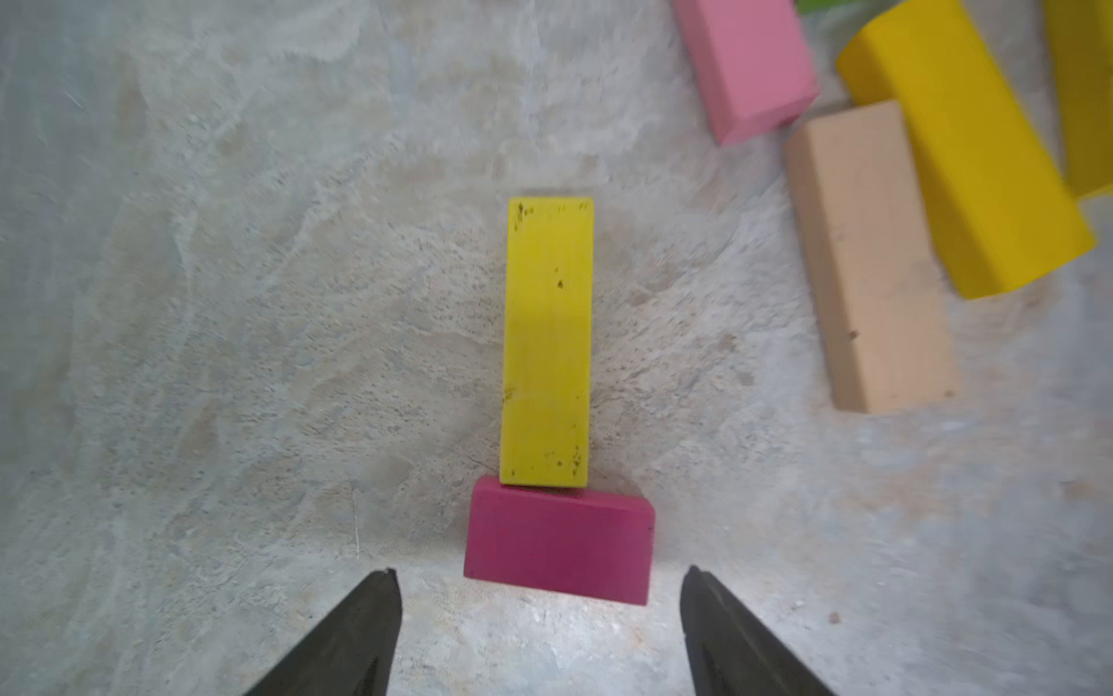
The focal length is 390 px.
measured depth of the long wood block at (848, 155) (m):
0.12
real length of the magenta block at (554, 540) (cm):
6
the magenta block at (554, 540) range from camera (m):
0.12
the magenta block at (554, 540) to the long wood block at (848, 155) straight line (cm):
14
